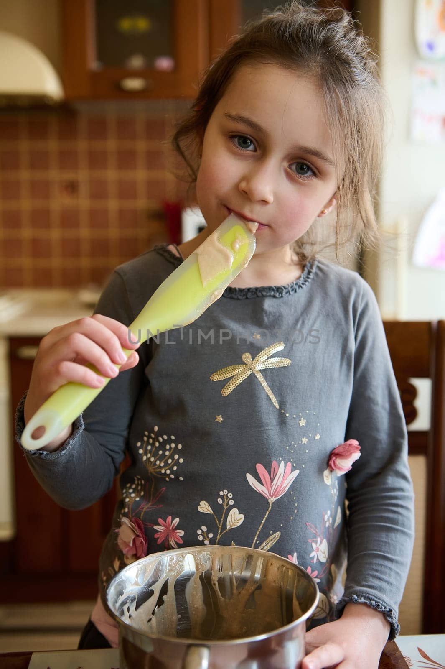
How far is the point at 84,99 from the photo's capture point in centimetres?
202

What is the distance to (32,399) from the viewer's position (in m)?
0.58

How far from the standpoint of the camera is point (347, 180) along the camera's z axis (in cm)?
75

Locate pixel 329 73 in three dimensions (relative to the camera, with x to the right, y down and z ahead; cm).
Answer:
(12, -29, 68)

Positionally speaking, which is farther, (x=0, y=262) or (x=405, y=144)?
(x=0, y=262)

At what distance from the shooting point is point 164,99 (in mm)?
2016

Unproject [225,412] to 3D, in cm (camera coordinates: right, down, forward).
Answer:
(0, 9, 73)

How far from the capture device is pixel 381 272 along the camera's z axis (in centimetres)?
186

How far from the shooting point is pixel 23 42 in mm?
1911

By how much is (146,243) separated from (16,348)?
2.33ft

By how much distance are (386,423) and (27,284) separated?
184 centimetres

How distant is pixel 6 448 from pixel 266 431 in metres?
1.36

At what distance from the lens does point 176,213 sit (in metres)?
2.20

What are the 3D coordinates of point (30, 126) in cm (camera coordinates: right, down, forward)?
(-70, -75, 224)

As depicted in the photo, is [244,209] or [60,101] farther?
[60,101]

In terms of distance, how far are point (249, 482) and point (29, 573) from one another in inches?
59.5

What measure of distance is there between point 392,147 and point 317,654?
63.3 inches

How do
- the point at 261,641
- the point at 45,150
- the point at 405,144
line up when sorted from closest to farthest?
1. the point at 261,641
2. the point at 405,144
3. the point at 45,150

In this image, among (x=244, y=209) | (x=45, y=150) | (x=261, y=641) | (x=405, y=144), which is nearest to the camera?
(x=261, y=641)

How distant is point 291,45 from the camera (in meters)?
0.69

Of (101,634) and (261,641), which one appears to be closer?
(261,641)

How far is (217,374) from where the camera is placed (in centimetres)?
74

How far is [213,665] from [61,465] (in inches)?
13.7
